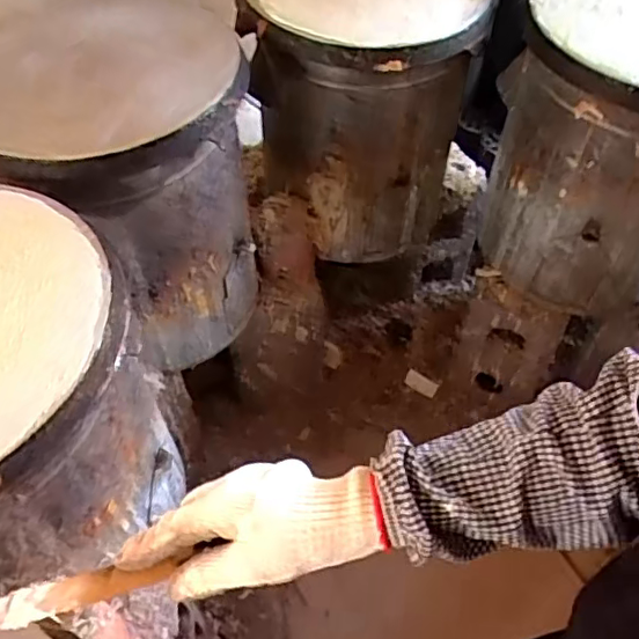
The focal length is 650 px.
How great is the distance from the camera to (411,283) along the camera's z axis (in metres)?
1.68

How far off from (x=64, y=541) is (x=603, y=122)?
0.89 meters

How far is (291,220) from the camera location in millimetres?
1187

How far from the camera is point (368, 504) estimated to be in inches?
16.10

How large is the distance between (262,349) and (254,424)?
0.709ft

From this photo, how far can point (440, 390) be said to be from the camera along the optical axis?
1557 mm

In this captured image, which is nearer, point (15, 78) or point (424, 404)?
point (15, 78)

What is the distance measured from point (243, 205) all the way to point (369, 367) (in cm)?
65.4

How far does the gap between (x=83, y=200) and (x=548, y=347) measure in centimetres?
91.3

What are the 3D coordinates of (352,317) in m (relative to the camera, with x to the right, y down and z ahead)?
(0.083, -0.005, 1.639)

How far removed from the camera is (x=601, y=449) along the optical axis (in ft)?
1.28

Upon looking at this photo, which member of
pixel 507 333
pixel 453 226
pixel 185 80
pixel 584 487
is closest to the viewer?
pixel 584 487

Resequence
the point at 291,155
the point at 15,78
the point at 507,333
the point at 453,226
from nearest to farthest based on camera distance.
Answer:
the point at 15,78
the point at 291,155
the point at 507,333
the point at 453,226

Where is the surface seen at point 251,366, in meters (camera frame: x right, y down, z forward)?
(-0.143, 0.098, 1.376)

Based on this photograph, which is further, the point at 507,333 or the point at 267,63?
the point at 507,333

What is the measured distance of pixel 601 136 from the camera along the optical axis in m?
0.97

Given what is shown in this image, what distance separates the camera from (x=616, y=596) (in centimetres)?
33.3

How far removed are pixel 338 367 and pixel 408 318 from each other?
0.745ft

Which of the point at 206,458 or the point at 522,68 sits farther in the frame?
the point at 206,458

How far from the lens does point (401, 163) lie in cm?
114.7

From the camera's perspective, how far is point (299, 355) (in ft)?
4.48

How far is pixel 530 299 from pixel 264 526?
97.5cm

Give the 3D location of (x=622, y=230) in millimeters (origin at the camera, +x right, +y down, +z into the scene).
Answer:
(496, -146, 1068)
